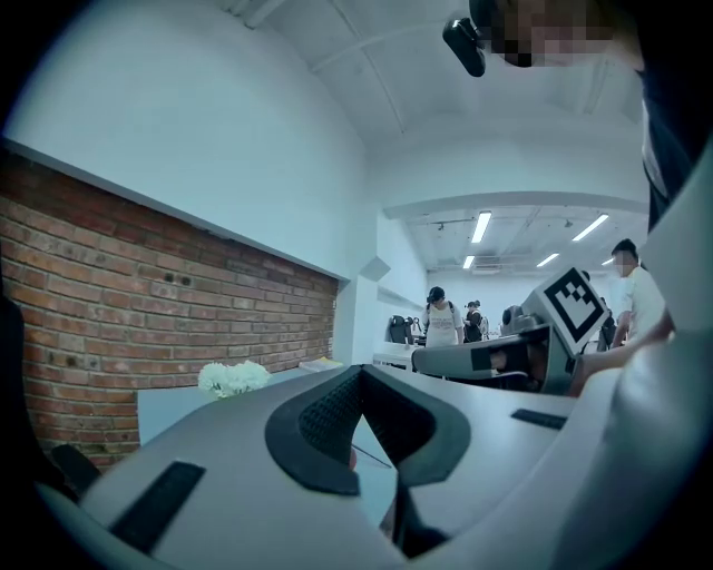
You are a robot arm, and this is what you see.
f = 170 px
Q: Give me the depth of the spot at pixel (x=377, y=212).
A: 143.2 cm
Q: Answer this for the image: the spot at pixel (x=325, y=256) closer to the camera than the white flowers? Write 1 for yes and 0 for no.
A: 0
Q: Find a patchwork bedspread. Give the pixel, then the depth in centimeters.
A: not visible
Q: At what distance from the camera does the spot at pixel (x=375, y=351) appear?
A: 174.1 cm
